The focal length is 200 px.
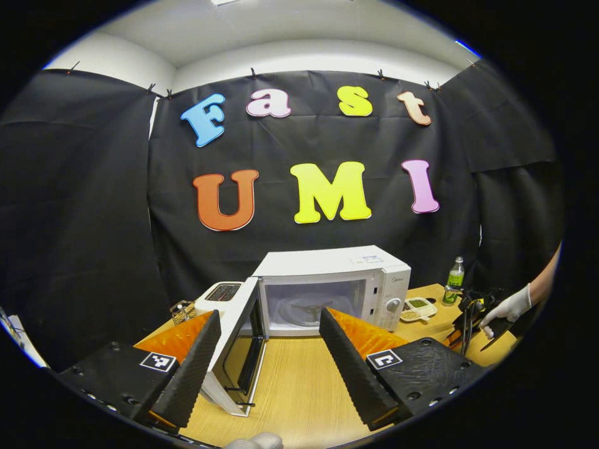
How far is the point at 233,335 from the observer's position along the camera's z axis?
0.239m

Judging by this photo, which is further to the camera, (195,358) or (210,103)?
(210,103)

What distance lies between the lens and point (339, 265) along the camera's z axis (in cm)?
49.2

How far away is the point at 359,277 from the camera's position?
0.456 meters

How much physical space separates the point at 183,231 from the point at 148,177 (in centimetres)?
37.6

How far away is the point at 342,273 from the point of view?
0.450 meters

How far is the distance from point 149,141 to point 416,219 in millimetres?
1431

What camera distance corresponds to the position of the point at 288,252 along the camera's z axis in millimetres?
678

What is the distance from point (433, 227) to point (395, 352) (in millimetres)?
1001

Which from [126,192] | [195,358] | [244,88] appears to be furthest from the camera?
[244,88]

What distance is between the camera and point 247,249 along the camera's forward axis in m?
0.839

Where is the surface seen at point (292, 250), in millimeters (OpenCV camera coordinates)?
(-27, 128, 863)

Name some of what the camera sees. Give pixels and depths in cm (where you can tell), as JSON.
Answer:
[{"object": "white toaster", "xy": [219, 293], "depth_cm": 51.4}, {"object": "white microwave", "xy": [335, 284]}, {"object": "green bottle", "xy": [455, 277]}, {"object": "wire basket", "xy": [182, 310]}]

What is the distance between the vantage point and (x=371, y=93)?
86.3 cm

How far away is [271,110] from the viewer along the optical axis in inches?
33.60

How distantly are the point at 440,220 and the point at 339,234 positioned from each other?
0.554 meters

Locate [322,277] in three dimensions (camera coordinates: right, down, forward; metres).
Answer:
(0.057, 0.139, 0.448)

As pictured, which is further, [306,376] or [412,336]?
[412,336]
